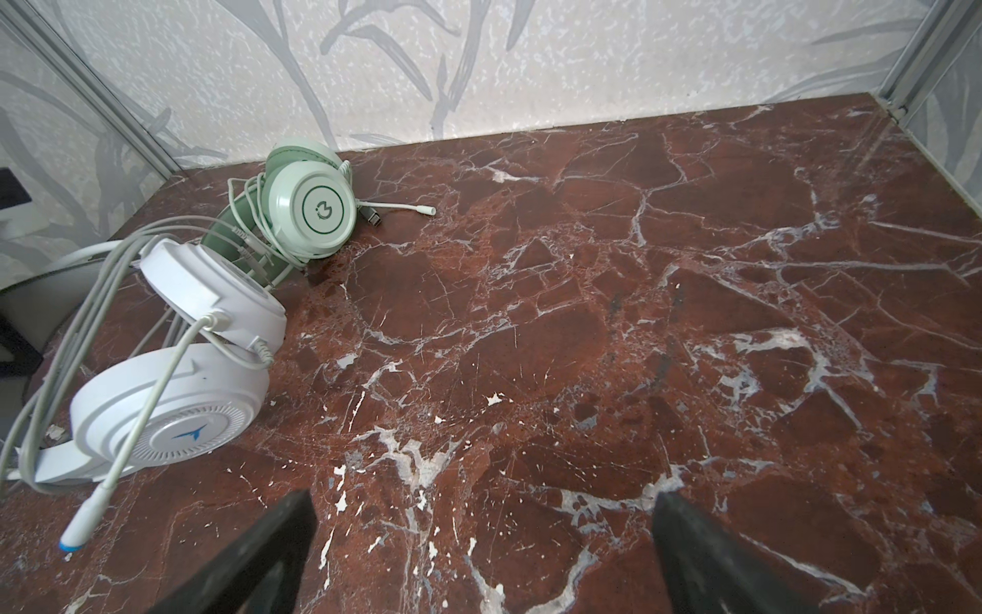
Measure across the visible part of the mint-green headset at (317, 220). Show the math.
True span ≈ 14.5 cm
Edge pixels: (287, 274), (349, 166)
Apparent span = √((349 − 287)² + (274 − 166)²) = 125 px
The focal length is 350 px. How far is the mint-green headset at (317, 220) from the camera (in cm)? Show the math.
Distance from the camera = focal length × true span / apparent span = 350 × 14.5 / 125 = 40.6 cm
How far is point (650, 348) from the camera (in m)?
0.292
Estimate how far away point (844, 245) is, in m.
0.309
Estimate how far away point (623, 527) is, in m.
0.229
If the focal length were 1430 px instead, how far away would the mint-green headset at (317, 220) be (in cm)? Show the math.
Distance from the camera = focal length × true span / apparent span = 1430 × 14.5 / 125 = 165.9 cm
